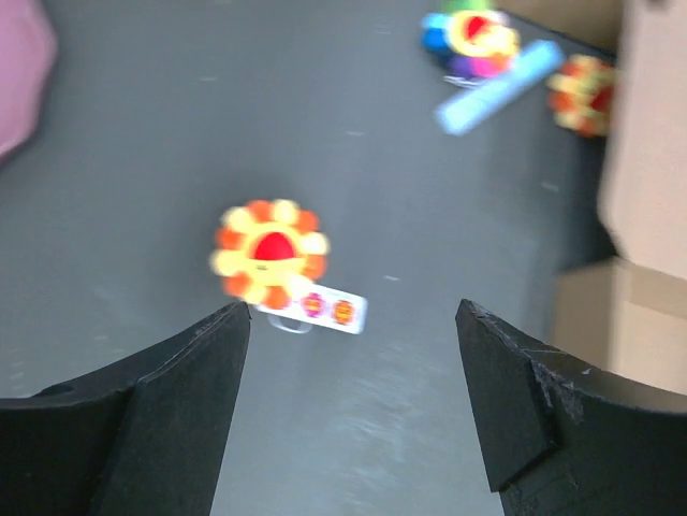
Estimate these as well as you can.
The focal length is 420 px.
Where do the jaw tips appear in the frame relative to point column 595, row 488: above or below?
above
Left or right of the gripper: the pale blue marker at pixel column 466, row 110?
right
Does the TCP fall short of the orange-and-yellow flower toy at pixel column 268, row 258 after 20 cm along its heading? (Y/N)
N
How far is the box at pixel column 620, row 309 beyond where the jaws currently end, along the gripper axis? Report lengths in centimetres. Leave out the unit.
7.3
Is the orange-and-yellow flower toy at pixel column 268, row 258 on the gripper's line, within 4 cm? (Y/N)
N
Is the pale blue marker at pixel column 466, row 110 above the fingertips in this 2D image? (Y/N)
Y
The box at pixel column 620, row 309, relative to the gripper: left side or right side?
right
